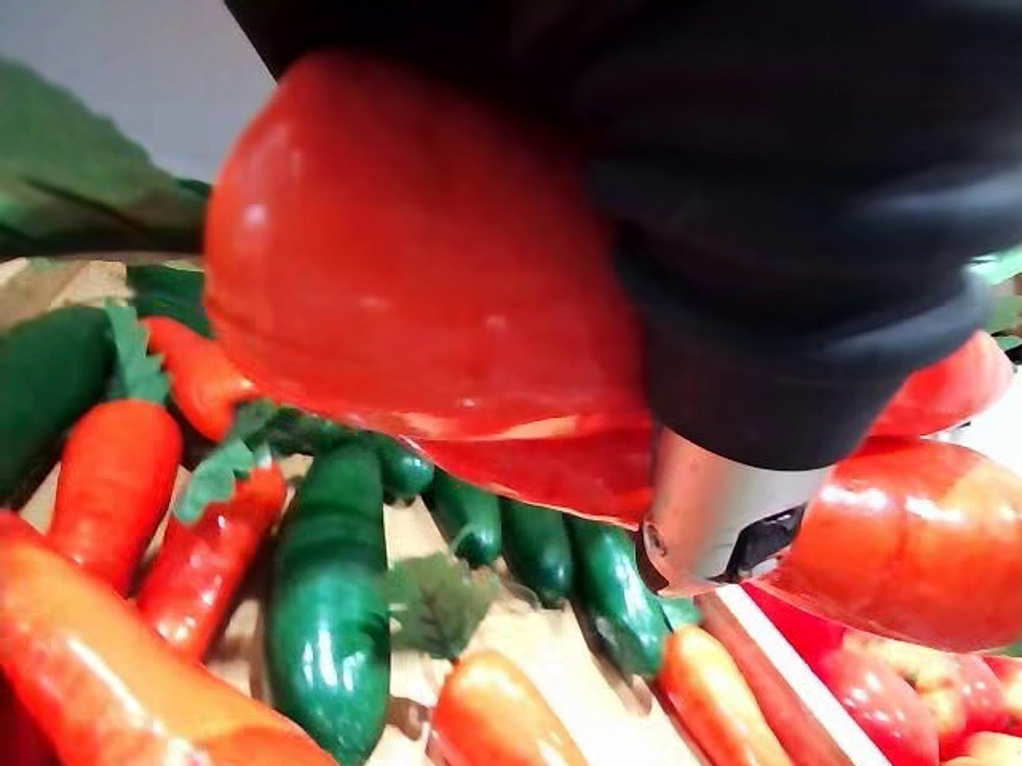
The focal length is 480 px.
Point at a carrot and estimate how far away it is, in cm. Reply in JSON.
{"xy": [700, 679], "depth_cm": 27.6}
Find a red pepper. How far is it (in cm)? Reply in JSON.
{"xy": [203, 559], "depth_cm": 20.9}
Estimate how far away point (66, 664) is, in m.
0.124
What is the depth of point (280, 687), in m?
0.193
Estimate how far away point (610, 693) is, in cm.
28.6
